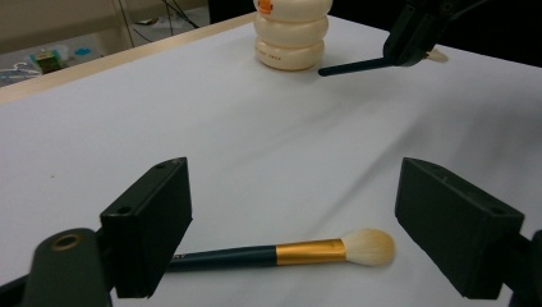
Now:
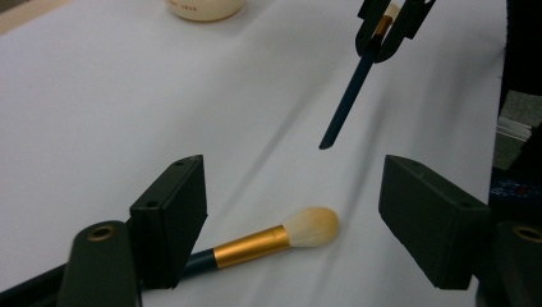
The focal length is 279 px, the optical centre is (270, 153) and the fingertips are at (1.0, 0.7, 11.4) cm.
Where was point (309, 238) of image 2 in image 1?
[365, 254]
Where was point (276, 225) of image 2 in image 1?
[335, 238]
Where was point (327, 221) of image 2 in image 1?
[384, 243]
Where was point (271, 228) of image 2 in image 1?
[330, 239]
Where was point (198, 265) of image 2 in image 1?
[260, 256]
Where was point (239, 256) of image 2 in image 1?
[298, 257]
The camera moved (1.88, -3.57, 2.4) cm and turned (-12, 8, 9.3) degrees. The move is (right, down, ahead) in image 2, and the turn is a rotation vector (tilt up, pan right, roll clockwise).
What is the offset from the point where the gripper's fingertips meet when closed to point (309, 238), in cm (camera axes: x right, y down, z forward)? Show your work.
In image 1: (365, 254)
Lens distortion: small
Without the rotation = (365, 254) rotated by (12, -8, -9.3) degrees = (329, 177)
Shift in y = 177 - 238 = -61 px
Pixels from centre = 177 - 153 = 24 px
Depth = (focal length × move down - pixels from centre × move ahead) / shift = (279 × (-3.57) - 24 × 2.4) / (-61) = (-996.03 - 57.6) / (-61) = -1053.63 / (-61) = 17.3 cm
Right of the camera = (x - centre x) × depth / focal length = (309 - 270) × 17.3 / 279 = 2.4 cm
Down from the camera = (y - centre y) × depth / focal length = (238 - 153) × 17.3 / 279 = 5.3 cm
Offset = (right, down, depth) - fingertips = (2.4, 5.3, 17.3) - (1.0, 0.7, 11.4) = (1.4, 4.6, 5.9) cm
Between the fingers? no
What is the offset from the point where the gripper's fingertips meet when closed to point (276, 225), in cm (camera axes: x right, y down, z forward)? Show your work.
In image 1: (335, 238)
Lens distortion: small
Without the rotation = (335, 238) rotated by (12, -8, -9.3) degrees = (301, 168)
Shift in y = 168 - 225 = -57 px
Pixels from centre = 168 - 153 = 15 px
Depth = (focal length × move down - pixels from centre × move ahead) / shift = (279 × (-3.57) - 15 × 2.4) / (-57) = (-996.03 - 36) / (-57) = -1032.03 / (-57) = 18.1 cm
Right of the camera = (x - centre x) × depth / focal length = (276 - 270) × 18.1 / 279 = 0.4 cm
Down from the camera = (y - centre y) × depth / focal length = (225 - 153) × 18.1 / 279 = 4.7 cm
Offset = (right, down, depth) - fingertips = (0.4, 4.7, 18.1) - (1.0, 0.7, 11.4) = (-0.6, 4.0, 6.7) cm
Between the fingers? no
